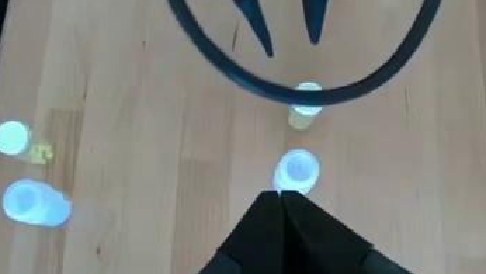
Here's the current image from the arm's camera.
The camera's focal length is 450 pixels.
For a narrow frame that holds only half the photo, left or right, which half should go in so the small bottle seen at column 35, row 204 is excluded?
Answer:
right
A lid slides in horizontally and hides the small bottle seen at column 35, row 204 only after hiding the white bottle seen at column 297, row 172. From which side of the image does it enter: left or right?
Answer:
right
